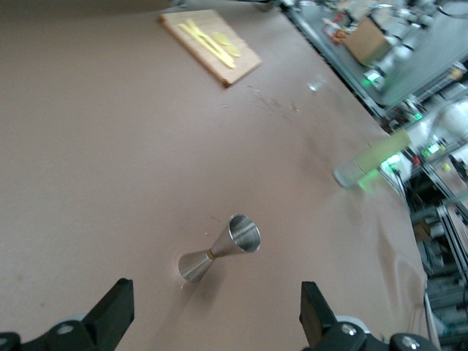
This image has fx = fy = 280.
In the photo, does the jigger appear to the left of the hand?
Nope
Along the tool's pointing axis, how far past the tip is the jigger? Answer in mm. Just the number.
190
